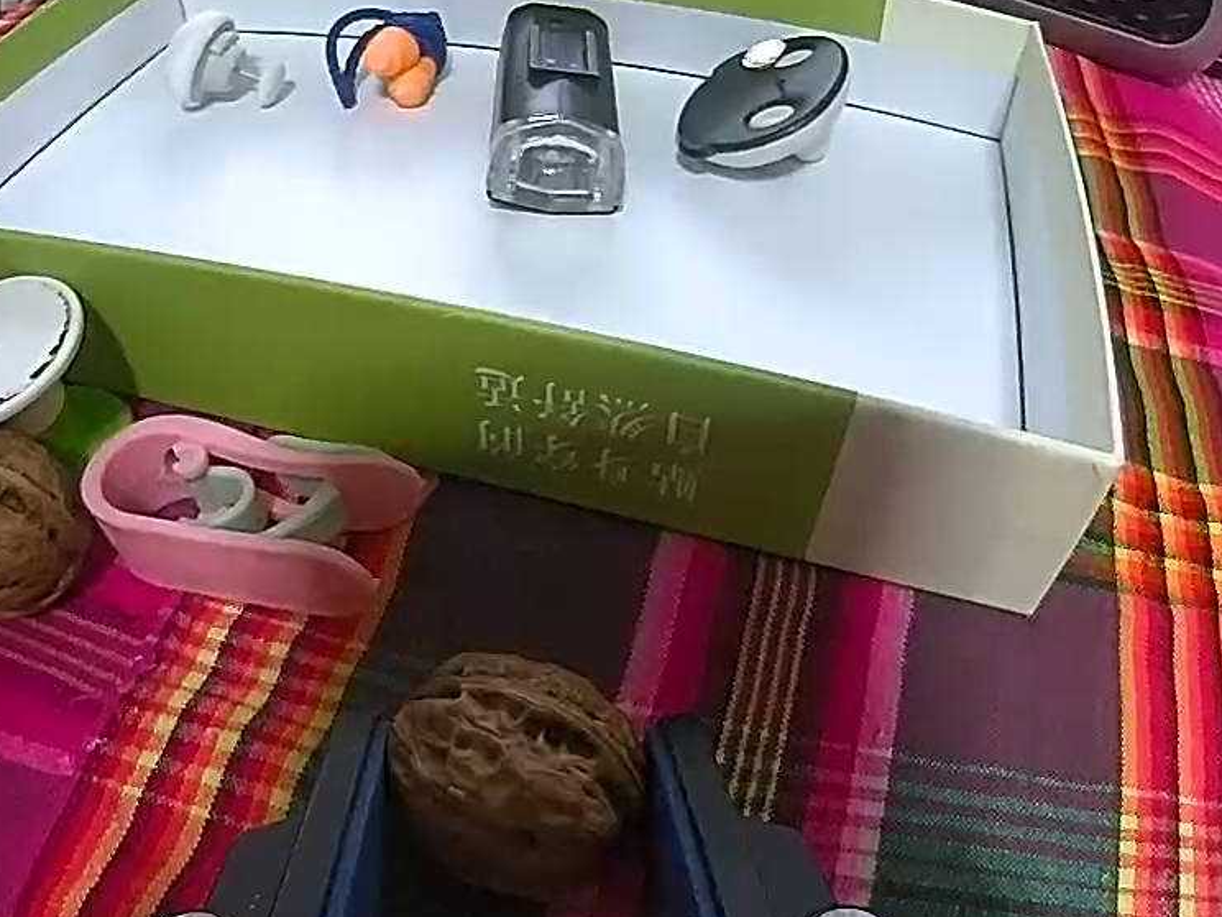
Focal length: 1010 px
Which way does the white knob at 220,66 need to move relative to the camera to reach the walnut at 514,796, farther or closer?
Answer:
closer
Against the black-and-white round fob at 761,101, is the walnut at 514,796 down or up in the picture?
Answer:
down
How does the walnut at 514,796 compare with the black-and-white round fob at 761,101 in distance from the camera? Answer farther or closer.
Answer:
closer
Is the walnut at 514,796 too wide for the jaws at an opening of 6 cm?
Answer:
no
The white knob at 220,66 remains still. In the picture, must the walnut at 514,796 travel down or up to get to it?
Answer:
up
Should the white knob at 220,66 be moved right or left so that it lands in the horizontal middle of the photo?
Answer:
right
To put the black-and-white round fob at 761,101 where the white knob at 220,66 is, should it go right or left in the photo?
Answer:
left
